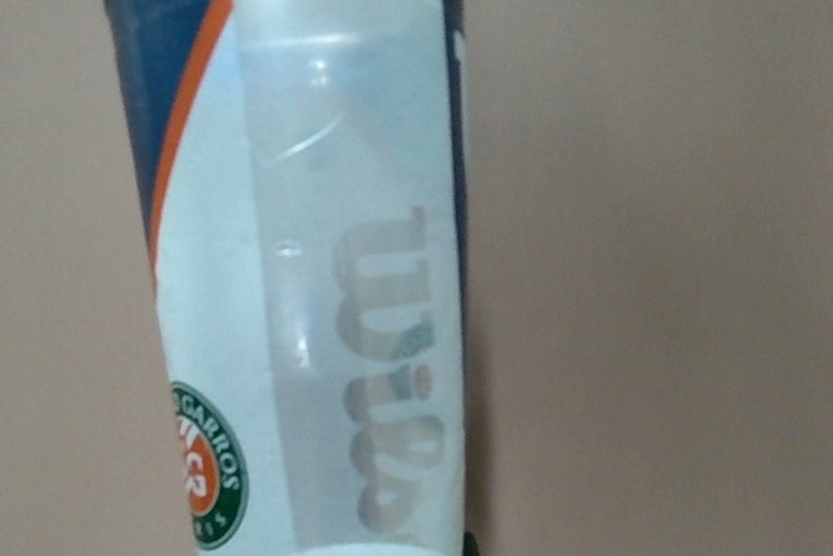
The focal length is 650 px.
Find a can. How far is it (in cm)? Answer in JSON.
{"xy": [291, 68], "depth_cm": 9.3}
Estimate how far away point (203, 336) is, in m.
0.10
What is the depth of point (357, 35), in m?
0.09
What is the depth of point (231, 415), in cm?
10.5
